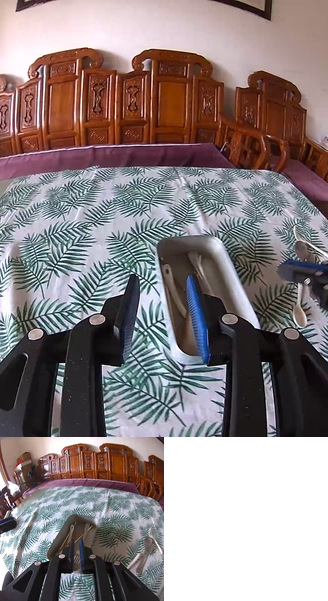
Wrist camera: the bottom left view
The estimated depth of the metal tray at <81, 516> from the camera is 32 centimeters.
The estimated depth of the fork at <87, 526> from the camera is 33 centimeters.
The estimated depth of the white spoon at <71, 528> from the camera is 33 centimeters.
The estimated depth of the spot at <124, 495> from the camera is 50 centimeters.
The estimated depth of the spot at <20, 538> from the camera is 31 centimeters.
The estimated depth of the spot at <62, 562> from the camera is 7 centimeters.
